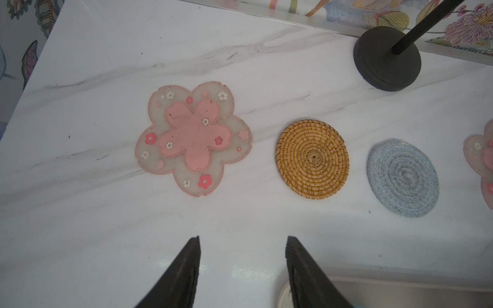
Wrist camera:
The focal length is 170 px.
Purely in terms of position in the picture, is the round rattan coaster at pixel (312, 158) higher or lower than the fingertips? Higher.
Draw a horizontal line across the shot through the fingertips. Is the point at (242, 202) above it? Yes.
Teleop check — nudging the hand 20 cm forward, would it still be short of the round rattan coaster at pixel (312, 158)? No.
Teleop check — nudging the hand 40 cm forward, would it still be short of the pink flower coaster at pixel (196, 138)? No.
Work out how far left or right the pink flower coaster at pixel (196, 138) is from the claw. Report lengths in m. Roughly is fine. Left 0.06 m.
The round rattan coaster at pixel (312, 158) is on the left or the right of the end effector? Right.
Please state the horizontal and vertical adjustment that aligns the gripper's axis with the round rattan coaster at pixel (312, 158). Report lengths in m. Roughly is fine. Right 0.10 m, then down 0.03 m.
